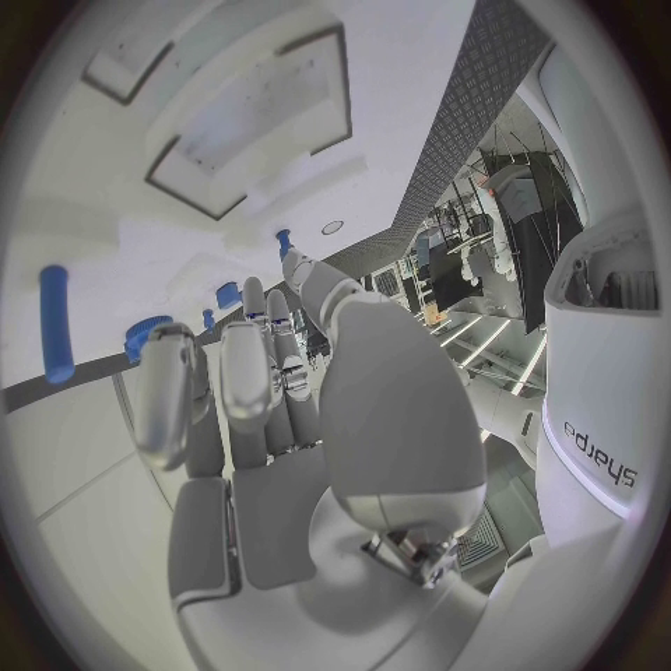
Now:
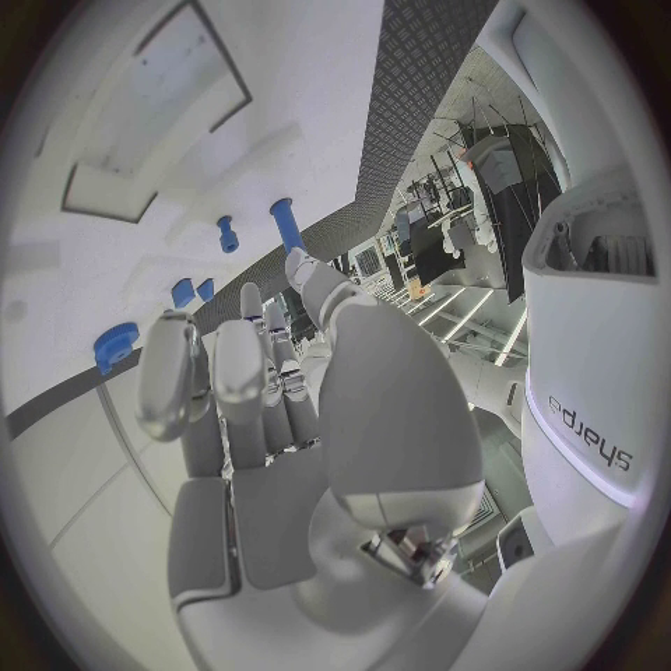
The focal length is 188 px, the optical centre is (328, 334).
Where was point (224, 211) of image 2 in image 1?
[285, 225]
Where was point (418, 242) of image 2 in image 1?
[437, 267]
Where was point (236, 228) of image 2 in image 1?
[293, 242]
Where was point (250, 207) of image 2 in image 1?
[308, 225]
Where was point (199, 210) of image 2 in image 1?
[265, 219]
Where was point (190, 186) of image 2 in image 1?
[266, 196]
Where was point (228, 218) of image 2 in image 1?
[287, 232]
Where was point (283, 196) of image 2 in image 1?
[336, 218]
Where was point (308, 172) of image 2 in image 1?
[362, 200]
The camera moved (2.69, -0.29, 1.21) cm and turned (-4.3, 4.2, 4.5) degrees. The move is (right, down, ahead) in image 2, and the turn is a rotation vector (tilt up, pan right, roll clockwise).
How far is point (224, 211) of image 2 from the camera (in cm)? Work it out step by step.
In image 1: (285, 225)
Lens distortion: too large to triangulate
Estimated depth ≈ 11.1 cm
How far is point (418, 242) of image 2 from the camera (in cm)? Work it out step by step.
In image 1: (437, 267)
Lens distortion: too large to triangulate
Estimated depth ≈ 236.6 cm
